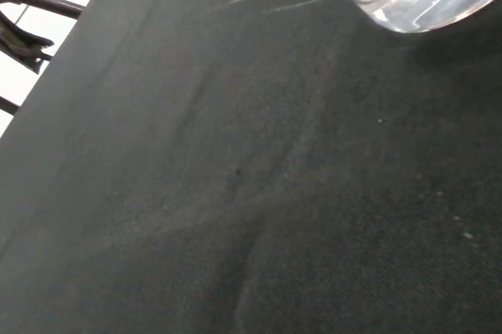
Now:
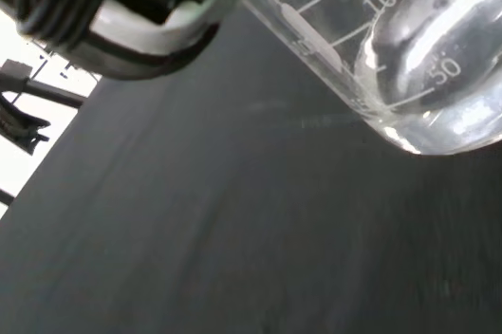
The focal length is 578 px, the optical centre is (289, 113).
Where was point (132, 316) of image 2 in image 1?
[130, 179]
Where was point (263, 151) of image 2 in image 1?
[241, 35]
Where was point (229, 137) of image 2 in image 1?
[213, 26]
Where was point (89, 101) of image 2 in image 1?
[87, 9]
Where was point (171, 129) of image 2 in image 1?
[162, 26]
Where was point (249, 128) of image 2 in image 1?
[230, 17]
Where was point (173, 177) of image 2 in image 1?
[164, 67]
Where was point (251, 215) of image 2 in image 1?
[230, 88]
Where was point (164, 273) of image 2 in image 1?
[157, 144]
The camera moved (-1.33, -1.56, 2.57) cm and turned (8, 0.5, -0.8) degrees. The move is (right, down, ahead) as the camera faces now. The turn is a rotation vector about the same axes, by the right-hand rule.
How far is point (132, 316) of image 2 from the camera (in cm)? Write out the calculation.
Same point in image 1: (130, 179)
Lens distortion: small
Without the rotation = (130, 179) rotated by (-8, -0.5, 0.8) degrees = (119, 261)
Disparity in y = 261 − 316 = -55 px
Pixels from centre = 261 − 113 = 148 px
Depth = (focal length × move down − pixels from centre × move ahead) ÷ disparity = (578 × (-1.56) − 148 × 2.57) ÷ (-55) = (-901.68 − 380.36) ÷ (-55) = -1282.04 ÷ (-55) = 23.3 cm
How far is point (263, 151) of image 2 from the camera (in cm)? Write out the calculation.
Same point in image 1: (241, 35)
Lens distortion: small
Without the rotation = (241, 35) rotated by (-8, -0.5, 0.8) degrees = (237, 115)
Disparity in y = 115 − 151 = -36 px
Pixels from centre = 115 − 113 = 2 px
Depth = (focal length × move down − pixels from centre × move ahead) ÷ disparity = (578 × (-1.56) − 2 × 2.57) ÷ (-36) = (-901.68 − 5.14) ÷ (-36) = -906.82 ÷ (-36) = 25.2 cm
